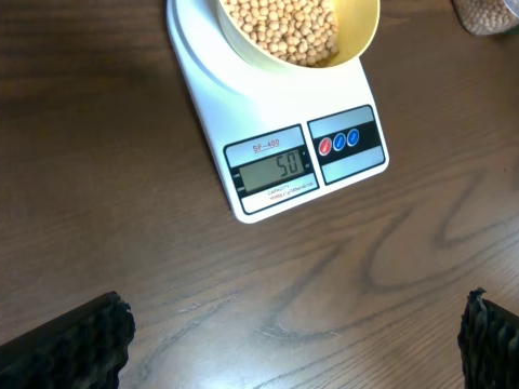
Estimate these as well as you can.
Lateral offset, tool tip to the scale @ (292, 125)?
Looks like 0.6 cm to the left.
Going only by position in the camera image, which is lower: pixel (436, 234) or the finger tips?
The finger tips are lower in the camera image.
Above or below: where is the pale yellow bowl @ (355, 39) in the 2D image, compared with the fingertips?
In the 2D image, the pale yellow bowl @ (355, 39) is above the fingertips.
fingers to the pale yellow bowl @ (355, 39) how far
Looks like 22.4 cm.
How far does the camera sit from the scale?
28.6 cm from the camera.
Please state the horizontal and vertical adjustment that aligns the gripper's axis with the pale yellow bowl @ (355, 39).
Shift 4.1 cm to the right and 6.1 cm up.
